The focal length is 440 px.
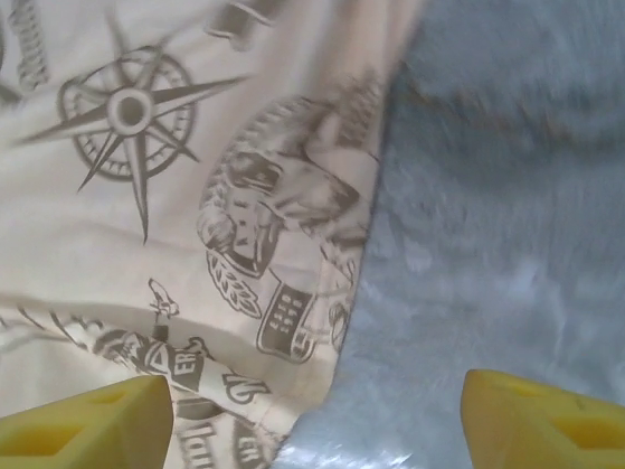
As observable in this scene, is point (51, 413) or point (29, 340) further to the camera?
point (29, 340)

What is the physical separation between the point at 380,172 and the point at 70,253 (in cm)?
16.5

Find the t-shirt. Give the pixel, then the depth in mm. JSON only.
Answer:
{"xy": [166, 171], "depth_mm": 218}

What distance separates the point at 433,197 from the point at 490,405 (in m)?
0.125

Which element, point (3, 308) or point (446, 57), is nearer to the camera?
point (446, 57)

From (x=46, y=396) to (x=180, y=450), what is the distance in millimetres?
73

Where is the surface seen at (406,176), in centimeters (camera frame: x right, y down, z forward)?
(4.2, -2.6, 19.6)

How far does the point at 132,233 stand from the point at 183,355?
0.068 m

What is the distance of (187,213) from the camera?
214mm

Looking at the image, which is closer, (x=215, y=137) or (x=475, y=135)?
(x=475, y=135)

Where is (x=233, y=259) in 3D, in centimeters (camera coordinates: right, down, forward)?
(-3.7, 1.2, 20.5)

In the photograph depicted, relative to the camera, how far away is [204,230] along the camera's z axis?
0.210 m

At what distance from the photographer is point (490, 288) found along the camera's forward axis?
0.616 ft

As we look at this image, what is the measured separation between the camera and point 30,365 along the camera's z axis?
0.726ft

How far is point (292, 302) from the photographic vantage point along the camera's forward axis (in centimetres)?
20.4

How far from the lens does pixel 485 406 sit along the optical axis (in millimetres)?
82

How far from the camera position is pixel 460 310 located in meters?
0.190

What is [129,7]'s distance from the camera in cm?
22.7
